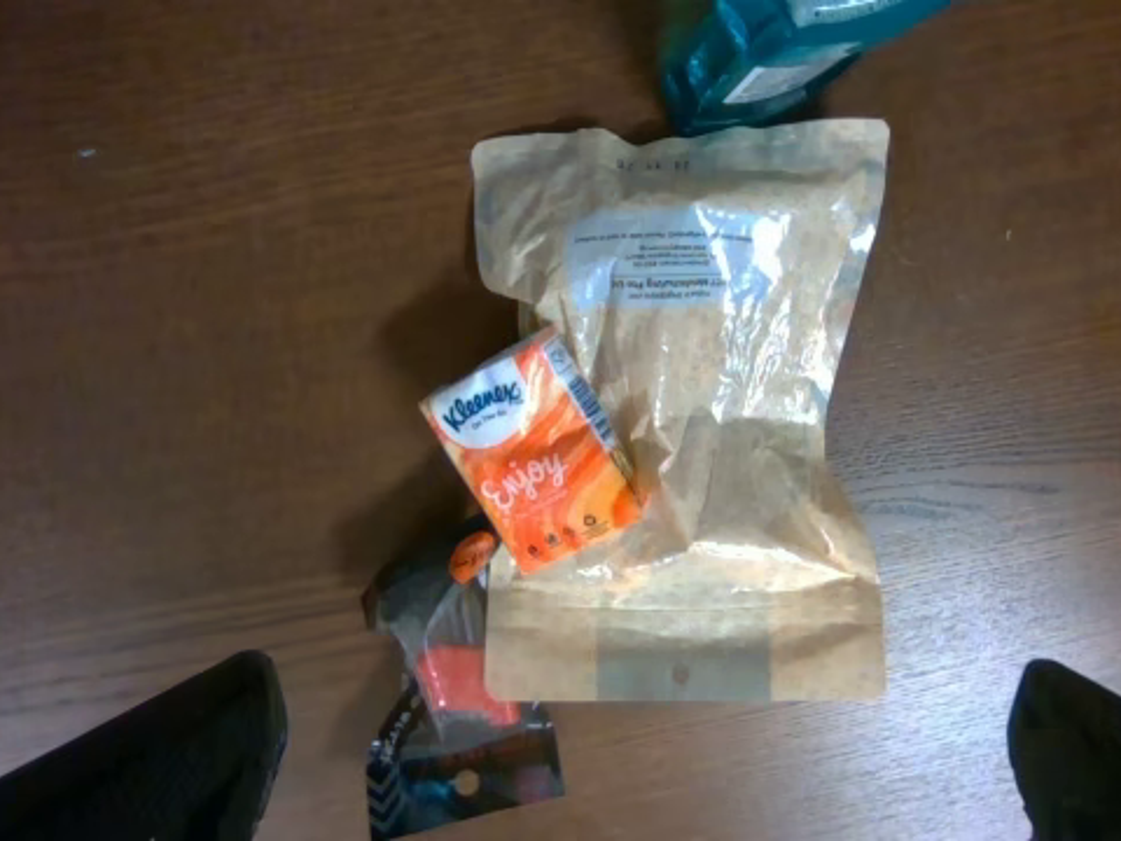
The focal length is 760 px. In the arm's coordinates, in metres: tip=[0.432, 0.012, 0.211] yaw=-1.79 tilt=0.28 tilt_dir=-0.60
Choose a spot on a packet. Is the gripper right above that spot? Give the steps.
Packet: at (519, 421)
Spot straight below the gripper: (593, 436)
Offset right in the picture ≈ -0.026 m
Offset up in the picture ≈ 0.006 m
Picture right, in the arm's axes = (cos(yaw), sin(yaw)) = (cos(-1.79), sin(-1.79)) = (-0.217, -0.976)
Picture up, in the arm's axes = (-sin(yaw), cos(yaw)) = (0.976, -0.217)
Move = offset right × picture right + offset up × picture up = -0.026 × (-0.217, -0.976) + 0.006 × (0.976, -0.217) = (0.011, 0.024) m
Goal = tip + move = (0.432, 0.012) + (0.011, 0.024) = (0.443, 0.036) m
Length of the move = √(0.011² + 0.024²) = 0.026 m
Lined up (within 0.02 m)? 0.026 ≥ 0.02, so no
